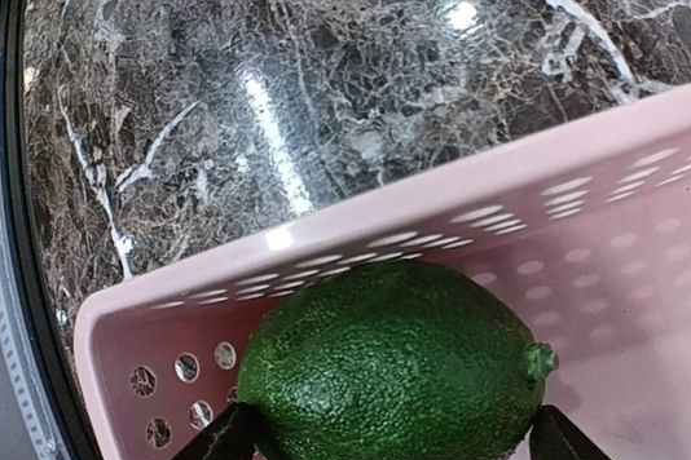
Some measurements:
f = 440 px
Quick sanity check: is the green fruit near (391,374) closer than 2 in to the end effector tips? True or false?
True

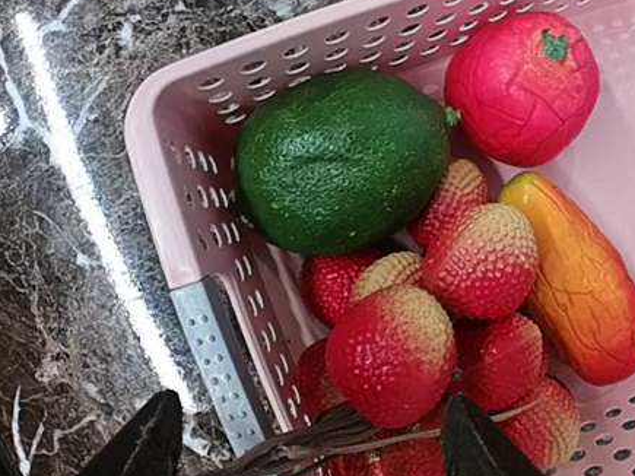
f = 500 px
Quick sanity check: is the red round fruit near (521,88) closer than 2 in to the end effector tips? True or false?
False

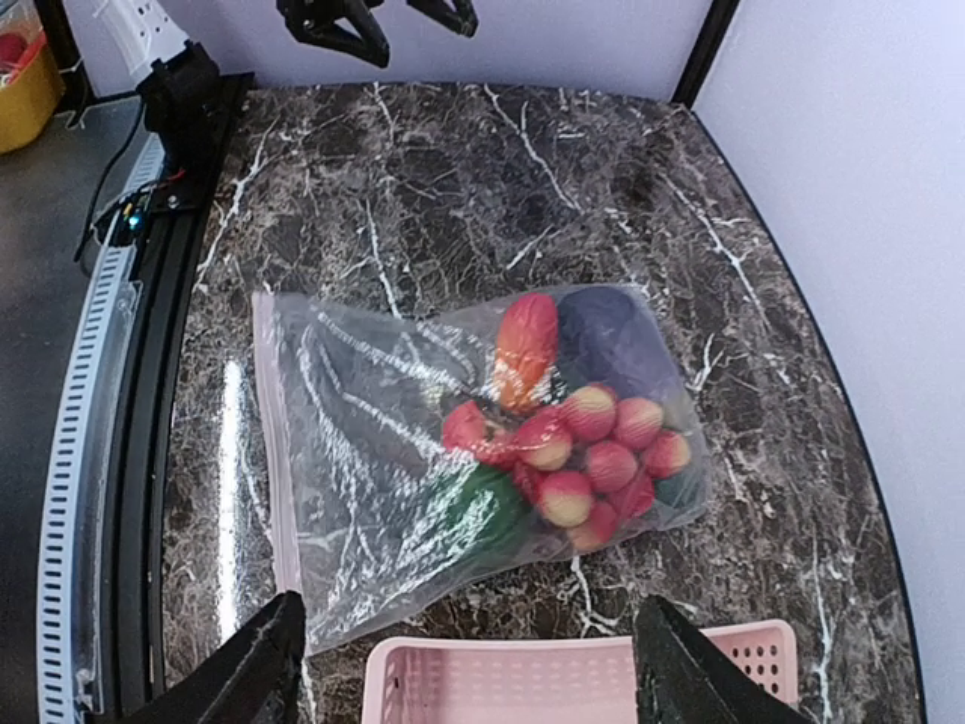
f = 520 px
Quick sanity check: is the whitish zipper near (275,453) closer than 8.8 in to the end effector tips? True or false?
False

